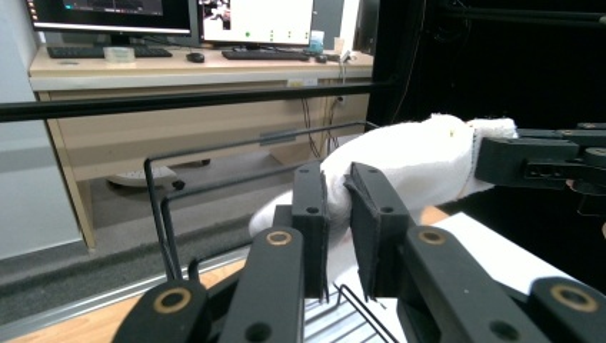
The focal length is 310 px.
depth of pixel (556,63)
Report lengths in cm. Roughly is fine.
106 centimetres
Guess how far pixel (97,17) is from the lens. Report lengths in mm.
1305 millimetres
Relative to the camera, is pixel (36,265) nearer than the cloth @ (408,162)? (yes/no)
no
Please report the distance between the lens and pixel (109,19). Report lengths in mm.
1326 millimetres
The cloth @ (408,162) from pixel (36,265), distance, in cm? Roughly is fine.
157 centimetres
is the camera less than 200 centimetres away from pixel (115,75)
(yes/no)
yes
